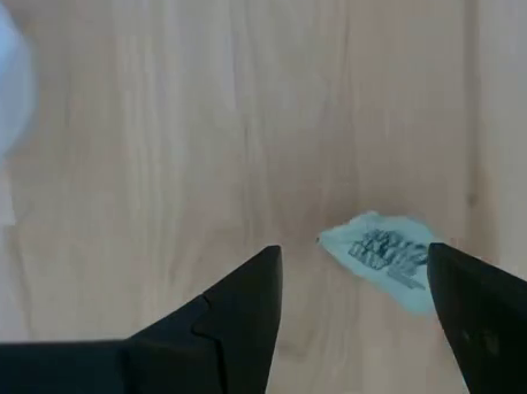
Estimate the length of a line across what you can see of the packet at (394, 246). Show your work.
True size ≈ 3.1 cm
Opposite edges: (370, 282), (412, 220)
Size in pixels = √((412 − 370)² + (282 − 220)²) = 75 px
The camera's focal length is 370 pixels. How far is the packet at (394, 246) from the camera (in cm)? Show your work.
Depth = focal length × true size / size in pixels = 370 × 3.1 / 75 = 15.3 cm
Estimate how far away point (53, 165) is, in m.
0.145
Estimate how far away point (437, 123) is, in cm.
14.9
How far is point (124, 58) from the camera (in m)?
0.142
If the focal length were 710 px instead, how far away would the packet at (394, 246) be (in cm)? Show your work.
Depth = focal length × true size / size in pixels = 710 × 3.1 / 75 = 29.3 cm
